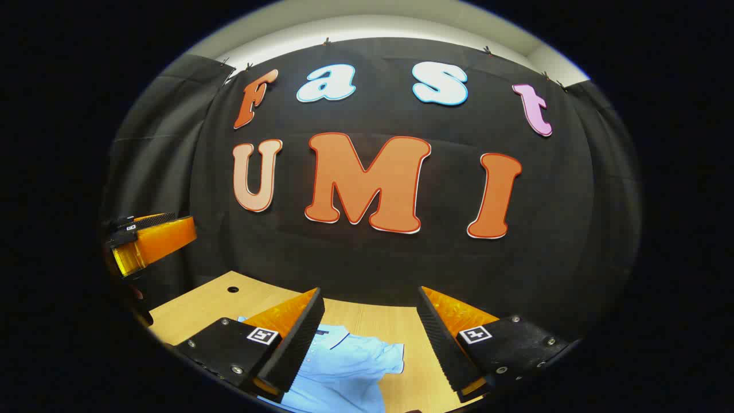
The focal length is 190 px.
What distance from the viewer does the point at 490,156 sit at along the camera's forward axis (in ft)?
1.465

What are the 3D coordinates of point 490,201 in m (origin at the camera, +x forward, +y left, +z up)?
(0.463, -0.366, 0.036)

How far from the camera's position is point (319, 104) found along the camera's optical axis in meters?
0.506

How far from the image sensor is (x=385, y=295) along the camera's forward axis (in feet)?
1.915

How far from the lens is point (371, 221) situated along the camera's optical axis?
52.0cm

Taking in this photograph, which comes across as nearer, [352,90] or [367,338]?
[367,338]

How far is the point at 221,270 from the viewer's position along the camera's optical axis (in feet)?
1.993

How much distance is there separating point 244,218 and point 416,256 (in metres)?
0.643

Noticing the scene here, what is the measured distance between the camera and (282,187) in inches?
21.86

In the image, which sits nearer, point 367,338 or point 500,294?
point 367,338

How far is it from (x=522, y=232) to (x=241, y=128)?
1.161 meters

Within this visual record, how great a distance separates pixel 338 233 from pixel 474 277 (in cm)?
48.7

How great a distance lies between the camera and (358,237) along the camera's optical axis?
539mm

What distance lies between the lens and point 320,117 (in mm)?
510

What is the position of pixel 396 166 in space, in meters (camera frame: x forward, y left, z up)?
(0.491, -0.080, 0.141)

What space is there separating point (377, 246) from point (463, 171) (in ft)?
1.169

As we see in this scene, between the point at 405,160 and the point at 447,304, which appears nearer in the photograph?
the point at 447,304

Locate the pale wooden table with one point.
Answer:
[218,300]
